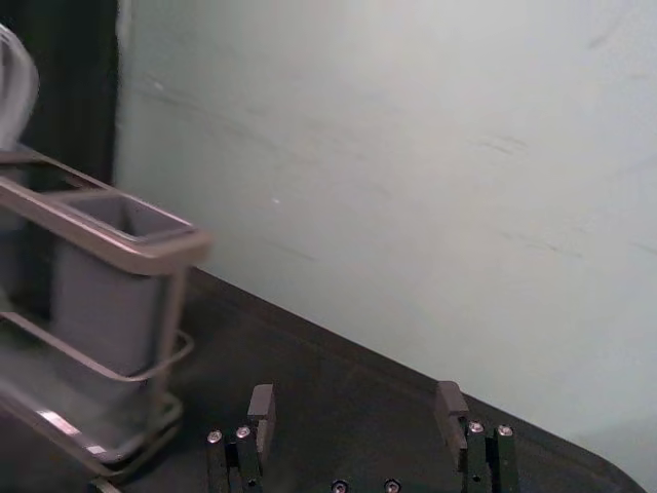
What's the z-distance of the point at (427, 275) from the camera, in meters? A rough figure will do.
0.76 m

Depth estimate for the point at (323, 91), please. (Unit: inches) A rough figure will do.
29 in

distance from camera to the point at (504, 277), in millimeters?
708 mm

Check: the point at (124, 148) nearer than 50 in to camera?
yes

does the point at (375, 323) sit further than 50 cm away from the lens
yes

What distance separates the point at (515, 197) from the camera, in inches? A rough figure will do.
26 in

